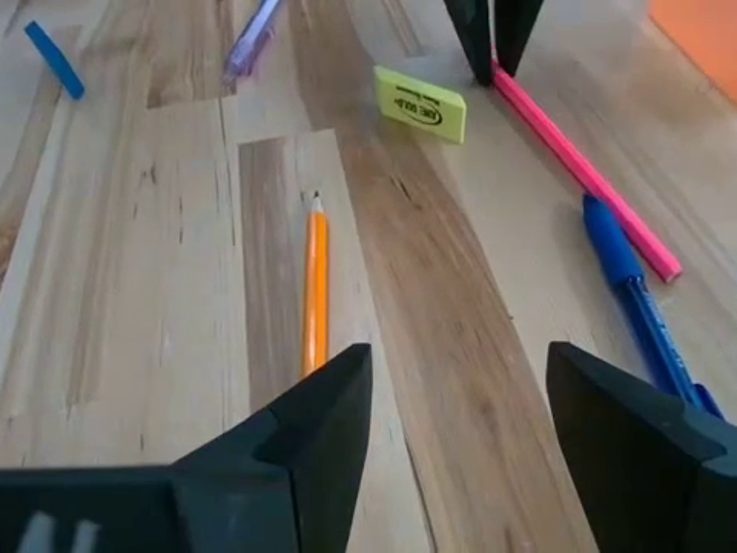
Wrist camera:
Query: Would a hand coming straight in from the left edge of the frame pass the blue pen at pixel [641, 309]'s horizontal position before reaching the orange pencil at pixel [315, 284]'s?
Result: No.
Query: Setting something down next to the orange pencil at pixel [315, 284] but not between the orange pencil at pixel [315, 284] and the blue pen at pixel [641, 309], which side of the orange pencil at pixel [315, 284] should it go, left or right?
Result: Left.
